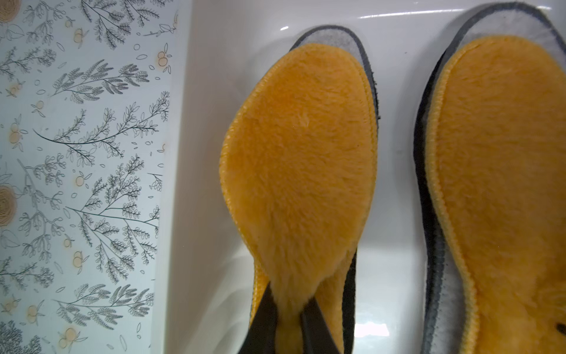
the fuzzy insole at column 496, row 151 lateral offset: Right: 111 millimetres.
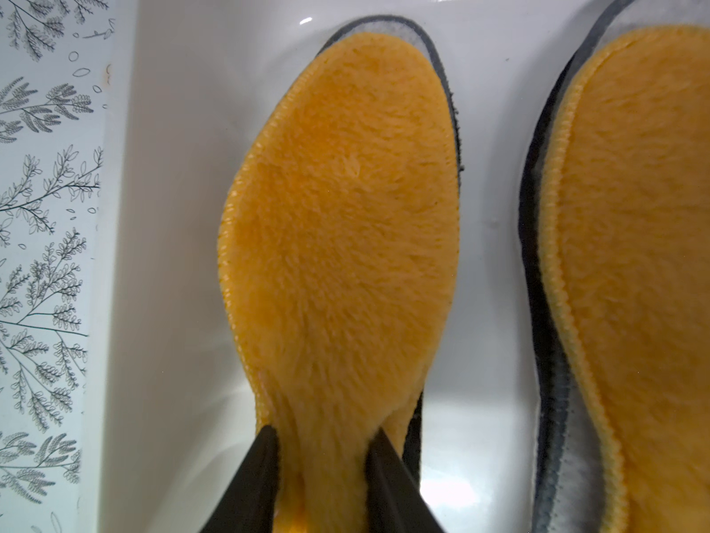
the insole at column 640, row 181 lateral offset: Right: 103 millimetres.
